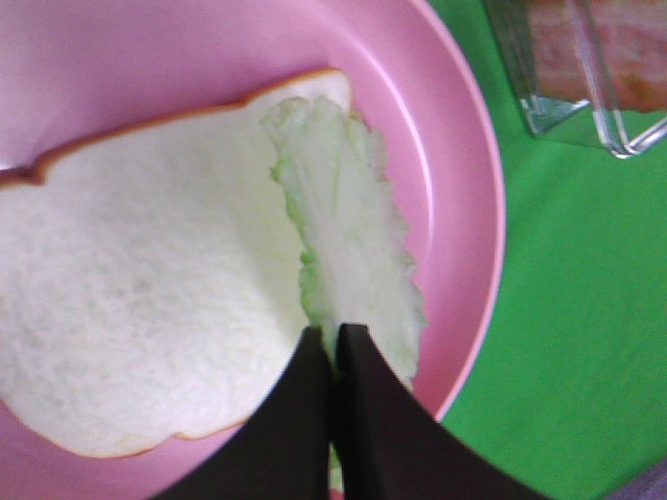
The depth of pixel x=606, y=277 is 27.1 cm.
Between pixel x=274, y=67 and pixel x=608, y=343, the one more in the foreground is pixel x=274, y=67.
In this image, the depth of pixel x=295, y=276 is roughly 16.6 cm.
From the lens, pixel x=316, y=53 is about 17.7 cm away.
